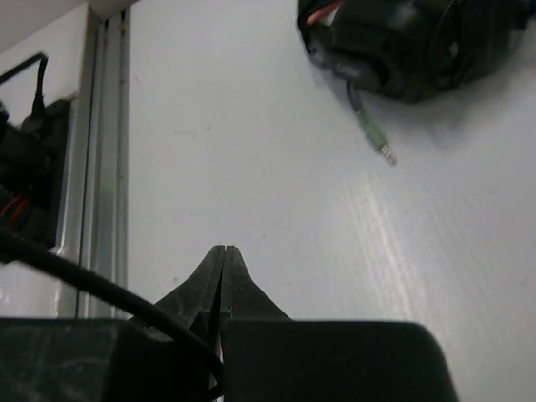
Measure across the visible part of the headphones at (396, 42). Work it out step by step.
Real size ~ 13.9 cm
Edges: (304, 42), (517, 42)
Apparent size = 517 - 304 = 213 px
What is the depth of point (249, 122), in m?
0.321
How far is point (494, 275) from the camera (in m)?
0.200
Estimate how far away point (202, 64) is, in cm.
38.3
